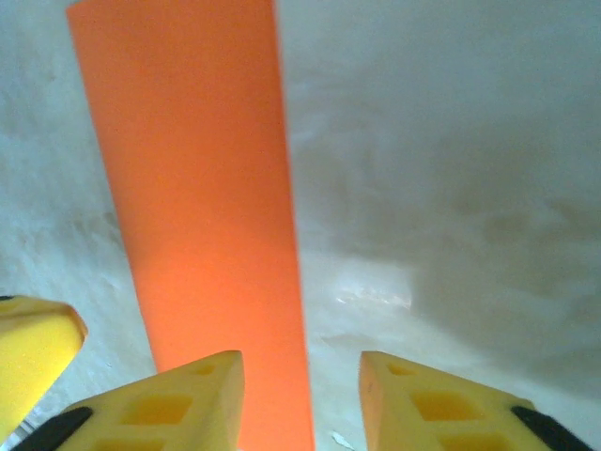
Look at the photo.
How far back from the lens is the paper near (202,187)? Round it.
Approximately 5 in.
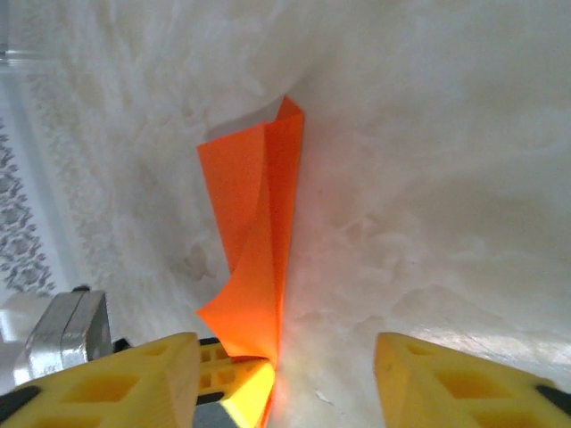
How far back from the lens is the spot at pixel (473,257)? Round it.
Approximately 4 in.
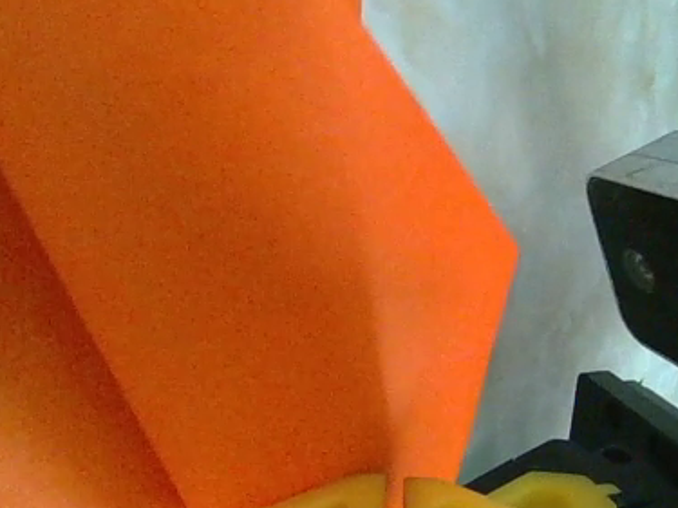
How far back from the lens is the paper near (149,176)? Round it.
Approximately 3 in.
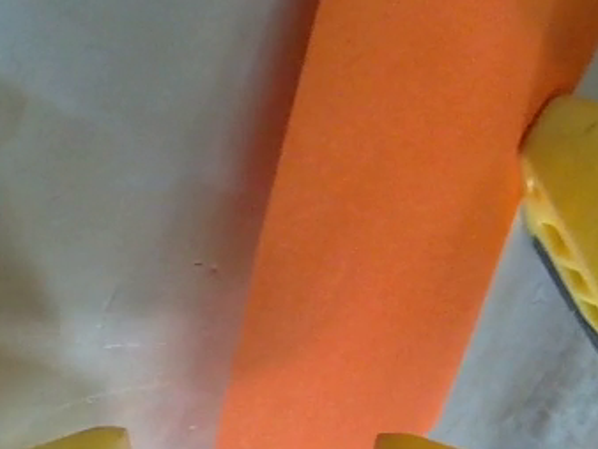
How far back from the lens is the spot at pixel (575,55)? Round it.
Approximately 6 in.
